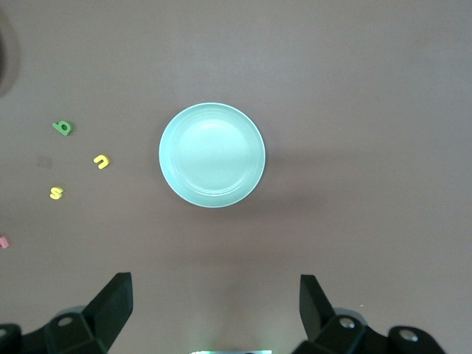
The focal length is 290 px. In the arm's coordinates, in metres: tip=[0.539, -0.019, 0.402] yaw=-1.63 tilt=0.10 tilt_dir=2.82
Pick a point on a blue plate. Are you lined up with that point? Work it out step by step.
Blue plate: at (212, 151)
Where the gripper would land: (235, 166)
Offset right in the image ≈ -0.044 m
Offset up in the image ≈ 0.029 m
Image right, in the arm's axes = (cos(yaw), sin(yaw)) = (cos(-1.63), sin(-1.63)) = (-0.059, -0.998)
Image up, in the arm's axes = (-sin(yaw), cos(yaw)) = (0.998, -0.059)
Move = offset right × image right + offset up × image up = -0.044 × (-0.059, -0.998) + 0.029 × (0.998, -0.059) = (0.032, 0.042) m
Target = tip + move = (0.539, -0.019) + (0.032, 0.042) = (0.571, 0.023) m
Length of the move = √(0.032² + 0.042²) = 0.053 m
Lined up (within 0.02 m)? 0.053 ≥ 0.02, so no
